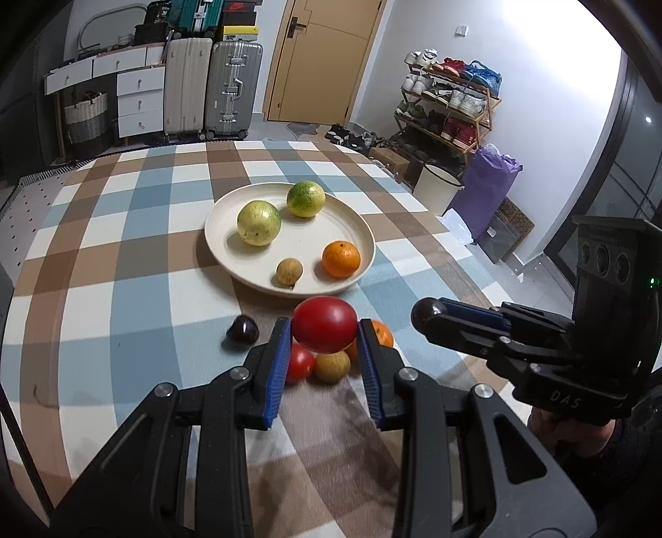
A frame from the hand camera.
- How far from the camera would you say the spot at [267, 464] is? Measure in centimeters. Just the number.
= 13.3
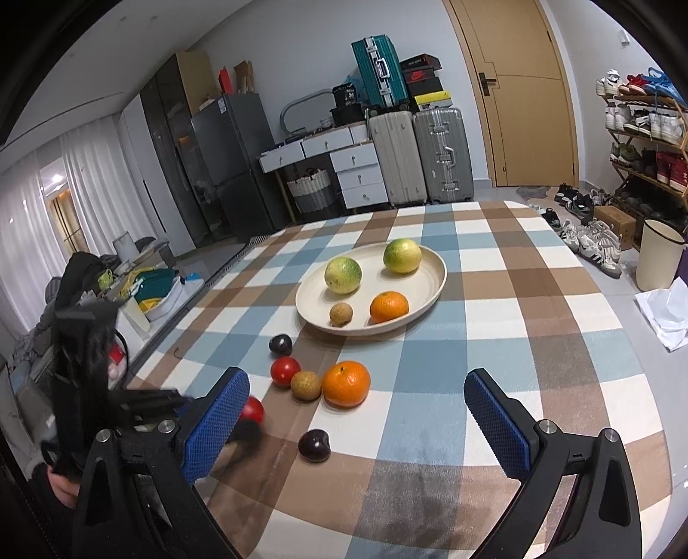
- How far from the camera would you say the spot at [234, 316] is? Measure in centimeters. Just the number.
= 40.3
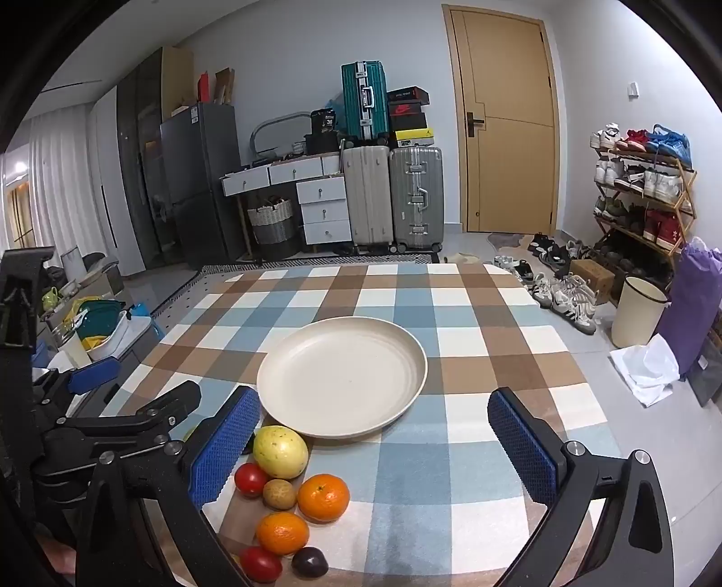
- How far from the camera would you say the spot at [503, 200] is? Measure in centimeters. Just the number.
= 214.2
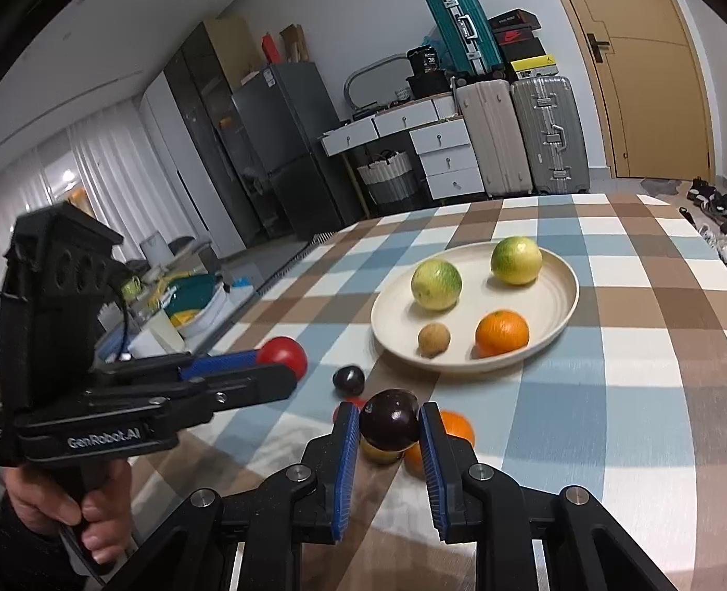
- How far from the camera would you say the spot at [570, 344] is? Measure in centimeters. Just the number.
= 21.3
